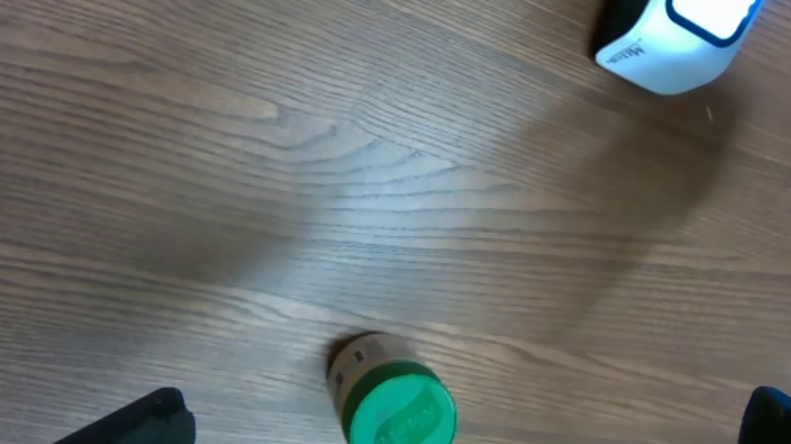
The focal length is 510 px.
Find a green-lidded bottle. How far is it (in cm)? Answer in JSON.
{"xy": [393, 399], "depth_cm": 28.7}
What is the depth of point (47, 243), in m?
0.295
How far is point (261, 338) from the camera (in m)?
0.343
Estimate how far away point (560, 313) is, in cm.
42.3
